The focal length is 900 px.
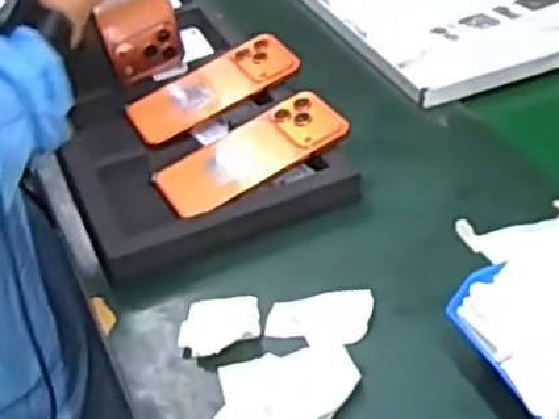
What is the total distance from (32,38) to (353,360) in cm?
34.3

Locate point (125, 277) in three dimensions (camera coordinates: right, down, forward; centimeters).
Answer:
(-12.2, 5.4, 70.3)

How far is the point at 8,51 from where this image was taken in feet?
2.20

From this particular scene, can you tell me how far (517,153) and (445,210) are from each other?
0.10 m

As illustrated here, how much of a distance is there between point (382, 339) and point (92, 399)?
16.90 inches

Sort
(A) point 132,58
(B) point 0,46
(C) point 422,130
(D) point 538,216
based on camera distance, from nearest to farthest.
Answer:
(B) point 0,46, (D) point 538,216, (C) point 422,130, (A) point 132,58

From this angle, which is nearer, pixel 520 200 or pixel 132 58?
pixel 520 200

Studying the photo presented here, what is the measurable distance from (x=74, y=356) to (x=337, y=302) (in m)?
0.38

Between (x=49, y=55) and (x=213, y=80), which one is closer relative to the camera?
(x=49, y=55)

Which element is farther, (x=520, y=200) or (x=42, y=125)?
(x=520, y=200)

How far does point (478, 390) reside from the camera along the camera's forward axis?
0.61 metres

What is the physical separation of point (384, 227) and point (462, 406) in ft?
0.59

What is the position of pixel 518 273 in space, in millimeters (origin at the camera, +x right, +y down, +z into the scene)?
(155, 42, 601)

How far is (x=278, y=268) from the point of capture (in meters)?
0.71

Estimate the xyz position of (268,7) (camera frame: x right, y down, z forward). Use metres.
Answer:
(-0.012, -0.218, 0.990)

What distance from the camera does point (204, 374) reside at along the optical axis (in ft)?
2.07

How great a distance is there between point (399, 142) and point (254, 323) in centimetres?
23.8

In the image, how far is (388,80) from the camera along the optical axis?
0.87 metres

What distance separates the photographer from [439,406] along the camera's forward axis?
60.6 cm

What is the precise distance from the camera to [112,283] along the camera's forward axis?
0.70 m

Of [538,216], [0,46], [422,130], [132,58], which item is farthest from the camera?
[132,58]

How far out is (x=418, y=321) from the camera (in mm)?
655

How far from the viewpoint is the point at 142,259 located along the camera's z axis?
27.94 inches
